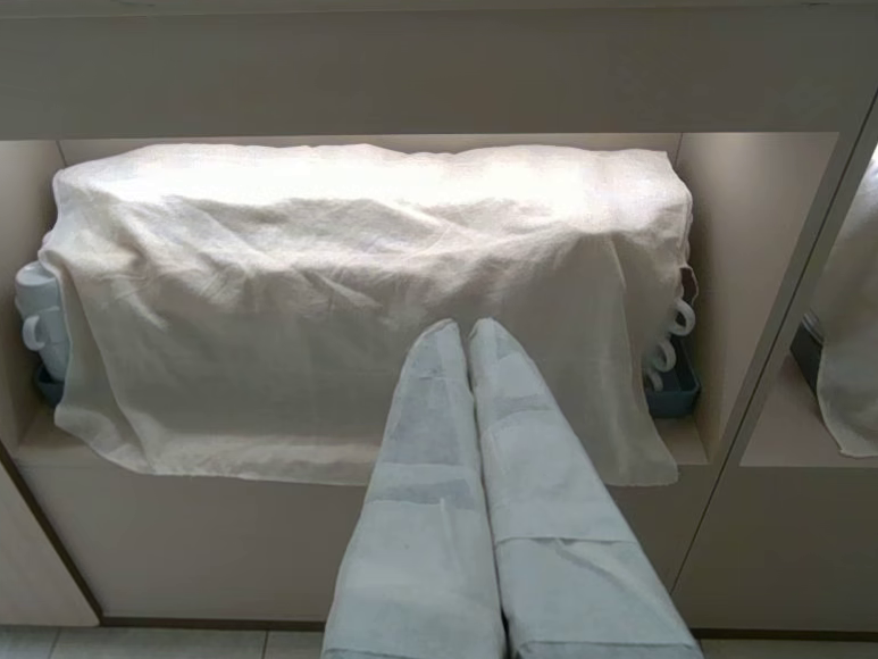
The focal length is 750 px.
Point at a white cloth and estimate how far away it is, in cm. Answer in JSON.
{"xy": [261, 265], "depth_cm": 82.9}
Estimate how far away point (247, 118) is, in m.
0.56
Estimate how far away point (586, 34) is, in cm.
51.2
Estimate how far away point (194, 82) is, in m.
0.55
